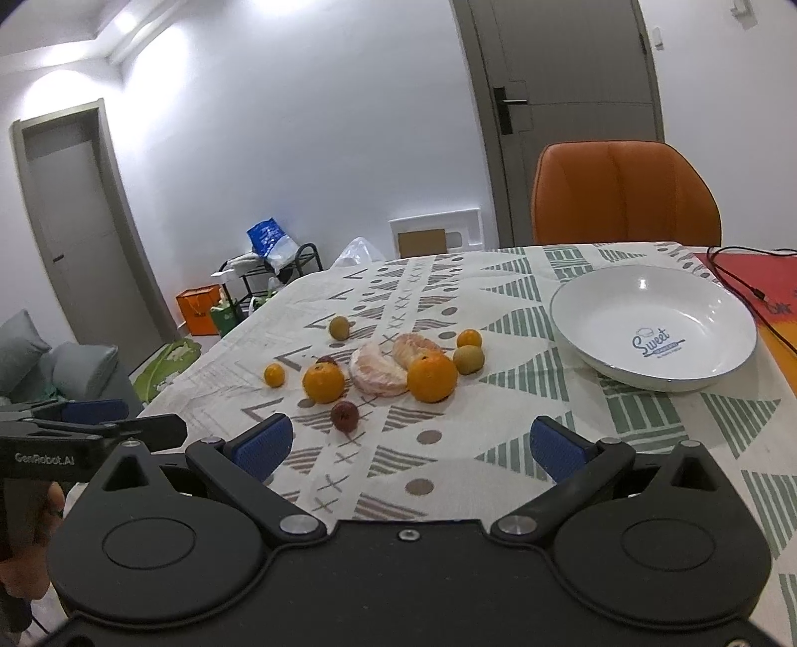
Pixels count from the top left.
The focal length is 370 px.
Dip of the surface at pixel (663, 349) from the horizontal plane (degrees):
1
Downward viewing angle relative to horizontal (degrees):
28
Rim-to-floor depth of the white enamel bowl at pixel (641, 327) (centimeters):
3
